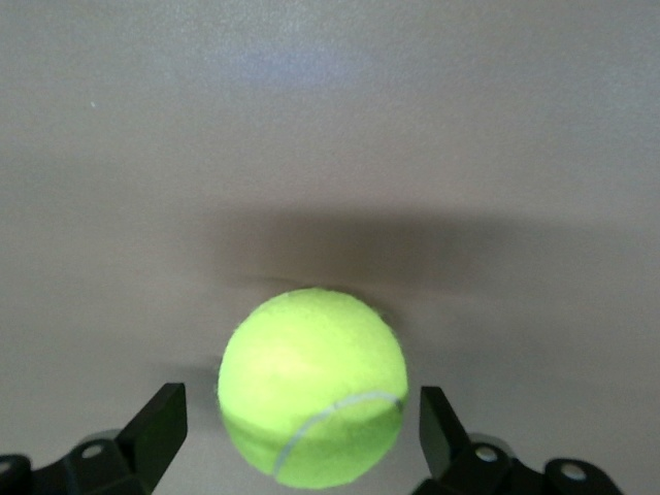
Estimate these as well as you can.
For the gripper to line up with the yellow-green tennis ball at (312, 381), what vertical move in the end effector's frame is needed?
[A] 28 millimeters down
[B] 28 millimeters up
[B]

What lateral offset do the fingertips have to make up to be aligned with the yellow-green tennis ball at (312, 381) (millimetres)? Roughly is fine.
5 millimeters to the right.

